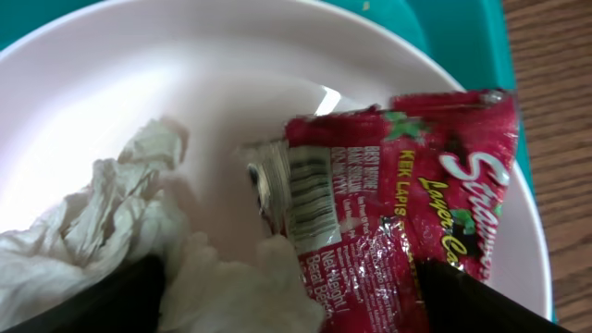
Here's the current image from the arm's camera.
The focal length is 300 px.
Estimate how much forward motion is left before the fingertips draw level with the round pale plate at (227,65). Give it in cm.
3 cm.
Estimate the distance from the camera to the red snack wrapper at (364,214). Give it in cm.
8 cm.
If the end effector should aim straight at the red snack wrapper at (364,214), what in-plane move is needed in cm?
Right: 2 cm; up: 3 cm.
